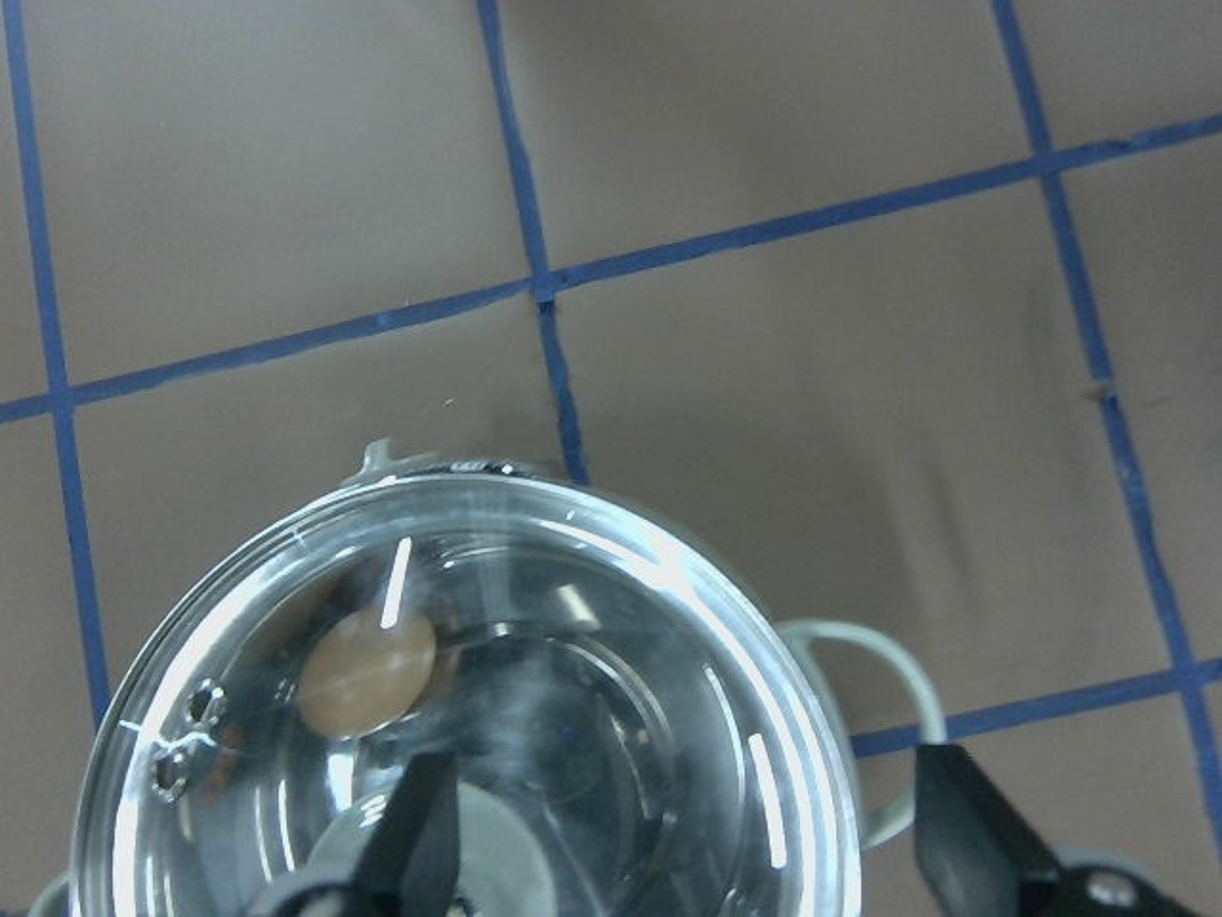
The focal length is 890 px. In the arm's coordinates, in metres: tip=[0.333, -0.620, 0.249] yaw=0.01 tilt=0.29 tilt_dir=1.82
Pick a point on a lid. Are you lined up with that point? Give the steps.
Lid: at (489, 619)
Spot straight below the gripper: (683, 690)
Gap right in the image ~ -0.079 m
Gap up in the image ~ 0.028 m
Image right, in the arm's axes = (cos(yaw), sin(yaw)) = (cos(0.01), sin(0.01)) = (1.000, 0.010)
Image up, in the arm's axes = (-sin(yaw), cos(yaw)) = (-0.010, 1.000)
Move = gap right * image right + gap up * image up = -0.079 * (1.000, 0.010) + 0.028 * (-0.010, 1.000) = (-0.079, 0.027) m
Target = tip + move = (0.333, -0.620) + (-0.079, 0.027) = (0.254, -0.593) m
Length of the move = sqrt((-0.079)**2 + 0.027**2) = 0.083 m
Lined up (within 0.02 m)? 0.083 >= 0.02, so no
